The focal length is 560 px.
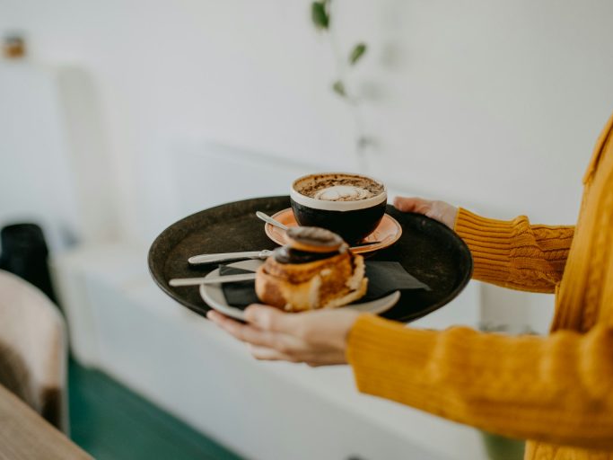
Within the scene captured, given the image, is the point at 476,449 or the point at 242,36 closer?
the point at 476,449

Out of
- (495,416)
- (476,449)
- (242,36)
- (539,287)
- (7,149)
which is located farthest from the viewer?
(7,149)

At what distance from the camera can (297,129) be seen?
1657 mm

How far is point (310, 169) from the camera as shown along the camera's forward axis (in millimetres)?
1613

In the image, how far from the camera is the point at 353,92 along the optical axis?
1.49 m

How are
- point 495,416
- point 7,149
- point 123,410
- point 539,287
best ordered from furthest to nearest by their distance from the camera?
point 7,149 > point 123,410 > point 539,287 > point 495,416

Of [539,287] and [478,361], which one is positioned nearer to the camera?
[478,361]

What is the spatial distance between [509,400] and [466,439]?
0.92 metres

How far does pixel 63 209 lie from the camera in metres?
2.47

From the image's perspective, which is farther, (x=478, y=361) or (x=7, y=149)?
(x=7, y=149)

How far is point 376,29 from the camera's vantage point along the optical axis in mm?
1392

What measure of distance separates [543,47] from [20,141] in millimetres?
2166

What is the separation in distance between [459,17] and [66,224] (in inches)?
76.2

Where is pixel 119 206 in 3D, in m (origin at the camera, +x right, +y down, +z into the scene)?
(-0.80, -0.10, 2.41)

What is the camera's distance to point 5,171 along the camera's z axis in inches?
104

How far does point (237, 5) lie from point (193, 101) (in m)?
0.37

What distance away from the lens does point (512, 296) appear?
4.50ft

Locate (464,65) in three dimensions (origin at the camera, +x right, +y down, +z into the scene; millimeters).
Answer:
(356, -371, 1273)

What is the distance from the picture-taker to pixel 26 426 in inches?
36.4

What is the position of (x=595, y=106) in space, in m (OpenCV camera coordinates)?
(0.57, -0.25, 1.12)

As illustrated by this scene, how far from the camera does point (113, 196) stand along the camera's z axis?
2.42 metres

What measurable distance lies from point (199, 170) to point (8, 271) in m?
1.07

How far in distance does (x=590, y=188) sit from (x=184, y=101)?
59.5 inches
